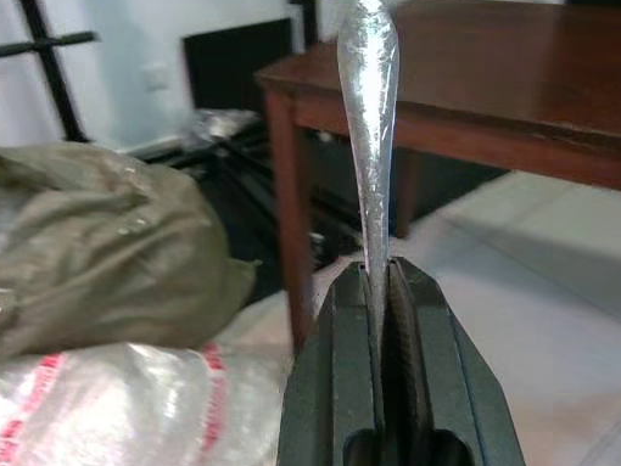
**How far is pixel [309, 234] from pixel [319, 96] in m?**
0.243m

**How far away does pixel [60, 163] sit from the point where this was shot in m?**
0.979m

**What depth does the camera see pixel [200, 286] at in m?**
0.958m

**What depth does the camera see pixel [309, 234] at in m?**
0.787m

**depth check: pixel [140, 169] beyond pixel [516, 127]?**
yes

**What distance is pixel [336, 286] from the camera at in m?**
0.092m

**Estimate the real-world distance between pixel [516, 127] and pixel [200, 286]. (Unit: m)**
0.658m

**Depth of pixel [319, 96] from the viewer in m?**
0.619m

